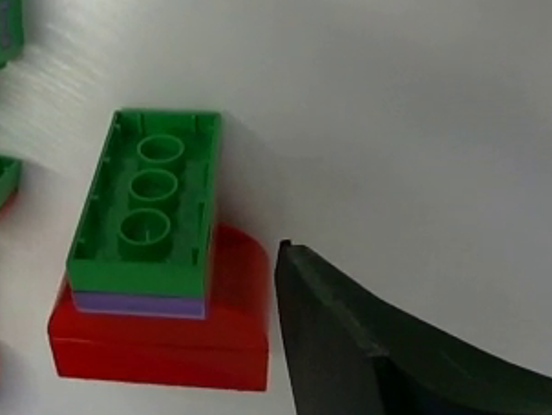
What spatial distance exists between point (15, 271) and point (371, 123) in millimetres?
125

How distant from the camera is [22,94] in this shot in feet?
0.68

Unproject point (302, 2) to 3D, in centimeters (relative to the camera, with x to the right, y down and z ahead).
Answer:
(0.7, -5.6, 19.6)

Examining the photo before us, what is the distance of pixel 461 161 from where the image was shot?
0.22 meters

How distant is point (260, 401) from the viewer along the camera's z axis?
252mm

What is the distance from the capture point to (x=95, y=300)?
16.8 cm

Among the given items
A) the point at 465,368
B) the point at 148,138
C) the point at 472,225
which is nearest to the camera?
the point at 465,368

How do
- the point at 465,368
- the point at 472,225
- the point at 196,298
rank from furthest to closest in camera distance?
1. the point at 472,225
2. the point at 196,298
3. the point at 465,368

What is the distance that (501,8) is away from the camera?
0.20 meters

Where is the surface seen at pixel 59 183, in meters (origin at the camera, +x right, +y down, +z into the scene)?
(-0.068, -0.007, 0.219)

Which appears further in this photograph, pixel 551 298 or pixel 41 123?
pixel 551 298

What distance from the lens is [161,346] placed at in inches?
7.90

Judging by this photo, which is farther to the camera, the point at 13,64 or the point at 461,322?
the point at 461,322

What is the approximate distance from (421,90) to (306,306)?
9.9 centimetres

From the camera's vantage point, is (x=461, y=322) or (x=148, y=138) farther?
(x=461, y=322)

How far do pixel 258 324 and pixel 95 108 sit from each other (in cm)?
7.9

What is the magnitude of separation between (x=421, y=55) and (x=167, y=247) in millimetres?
89

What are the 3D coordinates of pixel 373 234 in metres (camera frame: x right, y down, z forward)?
(0.029, 0.008, 0.225)

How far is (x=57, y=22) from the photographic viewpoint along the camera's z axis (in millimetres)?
198

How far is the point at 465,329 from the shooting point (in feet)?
0.79

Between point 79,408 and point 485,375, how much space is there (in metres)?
0.20

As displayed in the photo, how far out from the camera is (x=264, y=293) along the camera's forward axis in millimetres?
208

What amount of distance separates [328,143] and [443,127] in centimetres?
3.2
